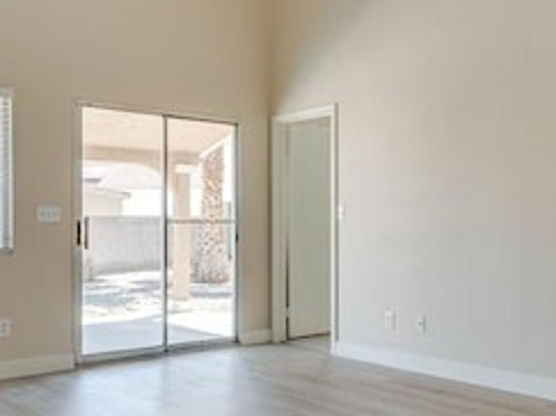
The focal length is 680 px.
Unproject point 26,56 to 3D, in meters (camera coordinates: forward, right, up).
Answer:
(5.28, -1.88, 1.13)

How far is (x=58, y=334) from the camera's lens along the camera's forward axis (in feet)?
17.5

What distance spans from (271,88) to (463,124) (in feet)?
7.69

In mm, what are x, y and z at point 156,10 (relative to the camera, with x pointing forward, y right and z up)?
(5957, -1020, 1675)

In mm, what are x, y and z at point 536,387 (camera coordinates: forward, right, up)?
(4386, 1721, -1194)

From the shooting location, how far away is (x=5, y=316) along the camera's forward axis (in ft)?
16.8

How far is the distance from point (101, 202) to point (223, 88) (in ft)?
5.25

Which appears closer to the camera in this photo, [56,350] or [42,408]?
[42,408]

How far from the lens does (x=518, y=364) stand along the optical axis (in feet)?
14.8

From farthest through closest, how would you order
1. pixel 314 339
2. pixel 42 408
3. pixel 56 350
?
pixel 314 339 > pixel 56 350 > pixel 42 408

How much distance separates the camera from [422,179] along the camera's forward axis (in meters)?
5.23

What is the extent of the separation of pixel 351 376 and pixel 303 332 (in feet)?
5.82

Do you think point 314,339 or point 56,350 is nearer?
point 56,350

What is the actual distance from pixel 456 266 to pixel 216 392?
6.40ft

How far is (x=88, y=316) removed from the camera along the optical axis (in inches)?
219

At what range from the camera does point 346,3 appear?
234 inches

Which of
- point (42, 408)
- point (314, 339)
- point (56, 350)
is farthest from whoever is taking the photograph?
point (314, 339)

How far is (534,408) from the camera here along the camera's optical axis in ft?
13.5

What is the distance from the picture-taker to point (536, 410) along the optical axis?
4.07 metres

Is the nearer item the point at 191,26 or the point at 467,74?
the point at 467,74

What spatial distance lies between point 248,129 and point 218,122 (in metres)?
0.32

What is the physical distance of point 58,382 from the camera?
4.93 meters

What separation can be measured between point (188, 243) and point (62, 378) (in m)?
1.71
